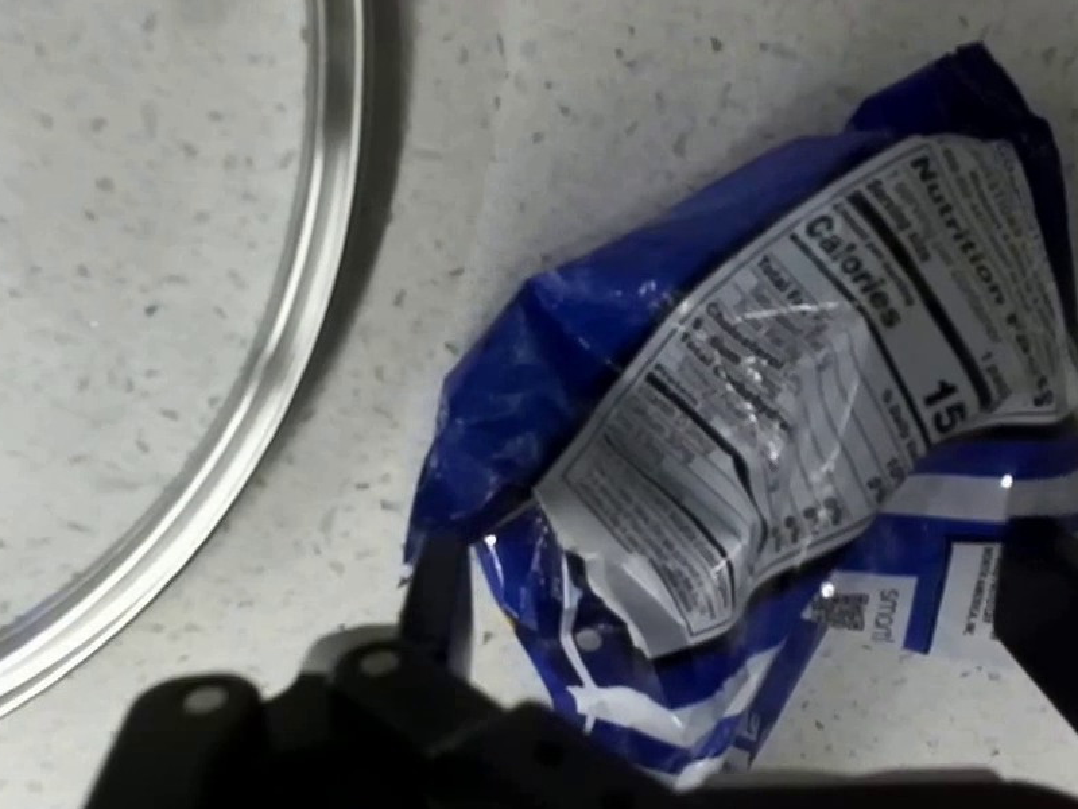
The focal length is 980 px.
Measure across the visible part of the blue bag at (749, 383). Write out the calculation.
True size ≈ 8.8 cm
Opposite edges: (660, 217), (888, 642)
Size in pixels = √((888 − 660)² + (642 − 217)²) = 482 px
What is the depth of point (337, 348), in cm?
18.6
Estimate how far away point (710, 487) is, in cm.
17.3
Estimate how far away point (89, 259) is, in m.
0.172
